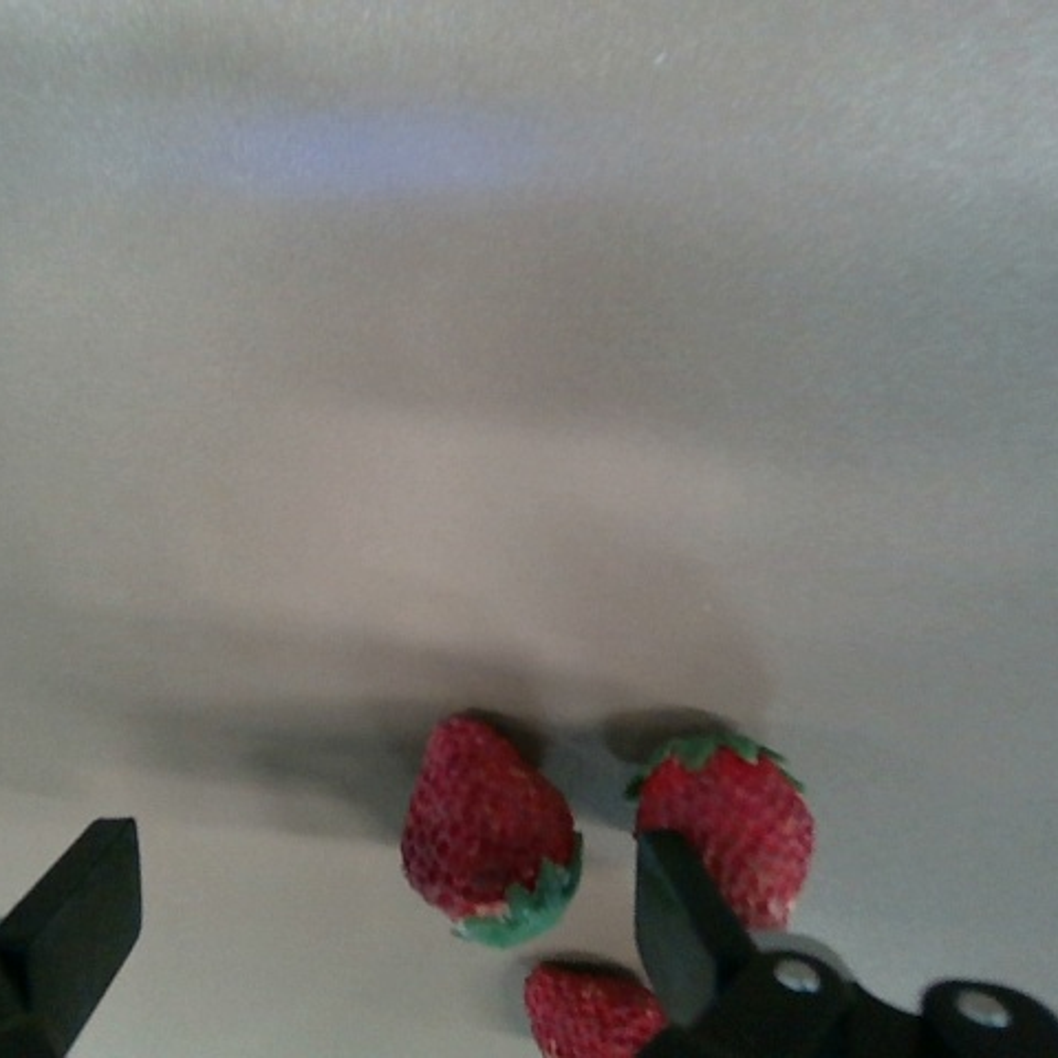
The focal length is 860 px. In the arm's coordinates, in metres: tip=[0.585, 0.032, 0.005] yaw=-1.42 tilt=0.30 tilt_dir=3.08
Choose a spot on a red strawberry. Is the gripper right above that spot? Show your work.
Red strawberry: at (490, 847)
Where the gripper would land: (404, 810)
Error right in the picture ≈ 0.018 m
Error up in the picture ≈ 0.017 m (as if seen from straight overhead; perspective puts the point's pixel below the landing spot)
Picture right, in the arm's axes = (cos(yaw), sin(yaw)) = (cos(-1.42), sin(-1.42)) = (0.150, -0.989)
Picture up, in the arm's axes = (-sin(yaw), cos(yaw)) = (0.989, 0.150)
Move = error right × picture right + error up × picture up = 0.018 × (0.150, -0.989) + 0.017 × (0.989, 0.150) = (0.020, -0.015) m
Target = tip + move = (0.585, 0.032) + (0.020, -0.015) = (0.605, 0.017) m
Length of the move = √(0.020² + (-0.015)²) = 0.025 m
Lined up (within 0.02 m)? 0.025 ≥ 0.02, so no
